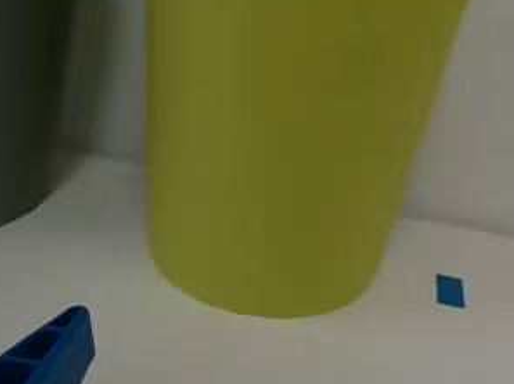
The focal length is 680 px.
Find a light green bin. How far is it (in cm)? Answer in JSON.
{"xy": [288, 109], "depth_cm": 34.9}
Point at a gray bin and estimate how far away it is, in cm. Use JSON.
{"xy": [0, 37], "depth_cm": 38.4}
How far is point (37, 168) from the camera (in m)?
0.457
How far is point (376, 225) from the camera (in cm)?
41.5
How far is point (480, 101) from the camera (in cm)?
53.2
